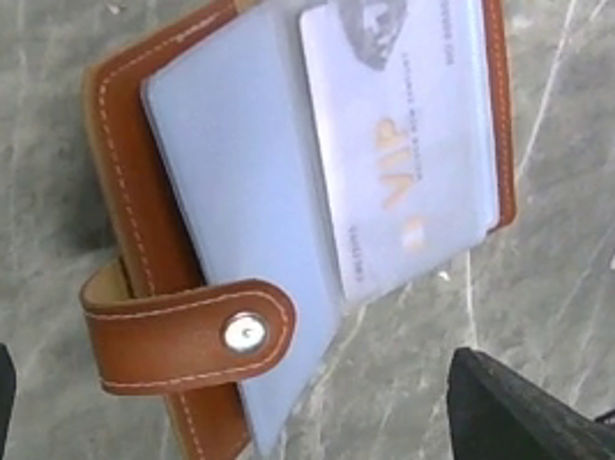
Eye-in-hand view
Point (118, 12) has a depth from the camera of 207 millimeters.
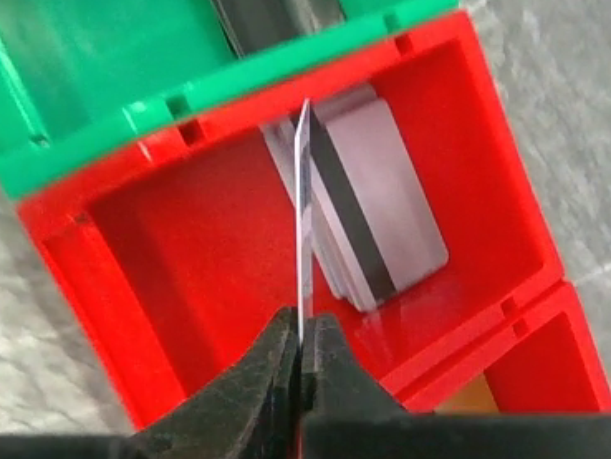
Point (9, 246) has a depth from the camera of 261 millimeters.
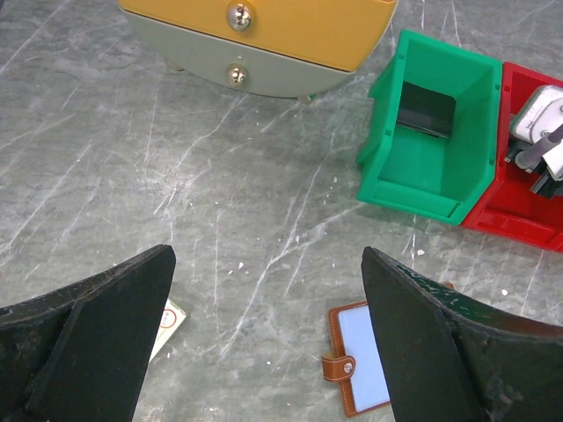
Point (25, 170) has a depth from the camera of 353 millimeters.
